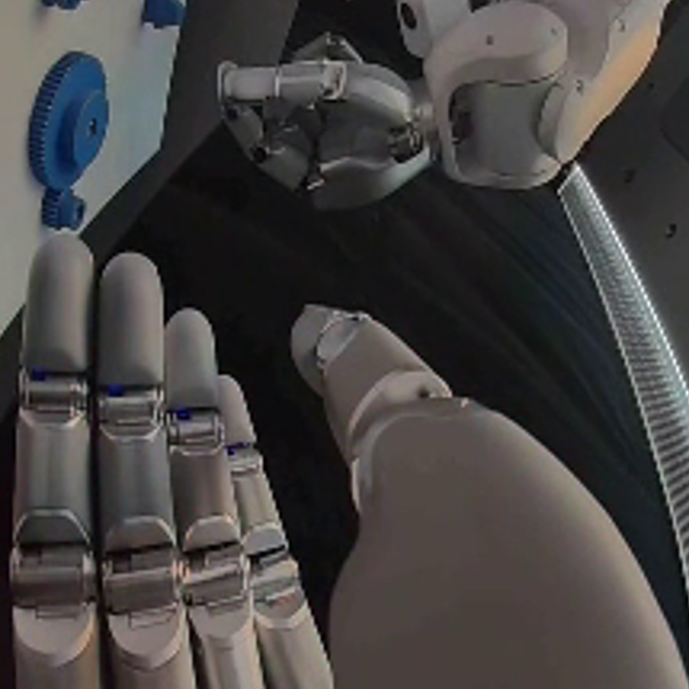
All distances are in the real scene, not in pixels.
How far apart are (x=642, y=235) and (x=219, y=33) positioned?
2023mm

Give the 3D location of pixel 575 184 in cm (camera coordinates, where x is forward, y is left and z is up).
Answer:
(241.3, -137.2, 84.0)

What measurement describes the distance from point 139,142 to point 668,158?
225.3cm

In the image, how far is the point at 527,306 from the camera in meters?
1.381

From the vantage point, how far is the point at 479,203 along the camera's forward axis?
5.360 ft

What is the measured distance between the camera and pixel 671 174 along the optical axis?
1.664m

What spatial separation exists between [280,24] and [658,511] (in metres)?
1.535

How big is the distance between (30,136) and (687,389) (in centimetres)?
181.5

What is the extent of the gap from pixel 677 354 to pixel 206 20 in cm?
175.1

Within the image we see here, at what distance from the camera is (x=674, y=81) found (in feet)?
5.741

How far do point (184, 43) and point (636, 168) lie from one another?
2314 mm

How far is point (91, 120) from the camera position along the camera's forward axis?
0.215m

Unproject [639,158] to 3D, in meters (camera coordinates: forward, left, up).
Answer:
(1.911, -1.479, 0.849)

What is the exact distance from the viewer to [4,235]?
194 millimetres

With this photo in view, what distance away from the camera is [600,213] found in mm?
2112

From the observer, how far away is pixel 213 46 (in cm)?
42.2

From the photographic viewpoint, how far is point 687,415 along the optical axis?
1272 mm

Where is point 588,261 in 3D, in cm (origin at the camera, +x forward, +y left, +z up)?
(210.1, -126.8, 40.7)
